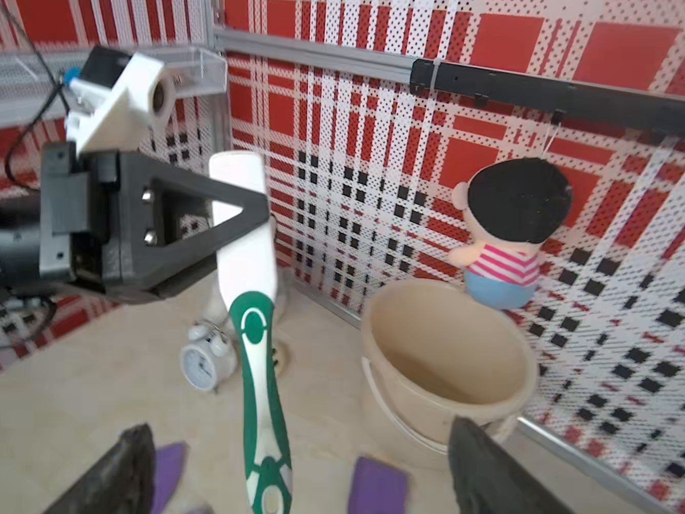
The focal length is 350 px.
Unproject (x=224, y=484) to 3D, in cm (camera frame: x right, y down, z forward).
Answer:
(-16.3, 28.9, 45.5)

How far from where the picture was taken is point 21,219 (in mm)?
158

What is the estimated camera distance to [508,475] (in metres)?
0.078

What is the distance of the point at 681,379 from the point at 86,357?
2.911ft

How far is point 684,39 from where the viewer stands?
369mm

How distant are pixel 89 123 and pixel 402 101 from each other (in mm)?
454

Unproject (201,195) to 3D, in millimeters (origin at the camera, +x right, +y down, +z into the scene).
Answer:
(-80, -32, 184)

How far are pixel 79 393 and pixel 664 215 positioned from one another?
0.830 m

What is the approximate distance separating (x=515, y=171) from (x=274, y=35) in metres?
0.459

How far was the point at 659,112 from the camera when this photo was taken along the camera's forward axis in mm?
369

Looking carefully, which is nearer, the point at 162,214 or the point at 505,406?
the point at 162,214

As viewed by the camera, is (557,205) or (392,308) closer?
(557,205)

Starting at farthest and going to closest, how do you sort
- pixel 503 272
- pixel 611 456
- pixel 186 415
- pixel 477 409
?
pixel 611 456, pixel 186 415, pixel 503 272, pixel 477 409

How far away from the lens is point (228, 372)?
545 millimetres

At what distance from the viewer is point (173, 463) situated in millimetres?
455

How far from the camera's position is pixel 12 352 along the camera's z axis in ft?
1.817

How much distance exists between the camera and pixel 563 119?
1.462ft

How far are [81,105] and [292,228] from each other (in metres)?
0.606

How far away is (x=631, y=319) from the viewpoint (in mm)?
507

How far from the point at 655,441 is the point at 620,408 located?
5.5 centimetres

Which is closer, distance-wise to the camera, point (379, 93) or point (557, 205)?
point (557, 205)

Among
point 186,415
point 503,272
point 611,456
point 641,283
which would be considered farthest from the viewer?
point 611,456

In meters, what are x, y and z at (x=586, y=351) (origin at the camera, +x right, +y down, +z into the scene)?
(0.351, 0.130, 0.559)
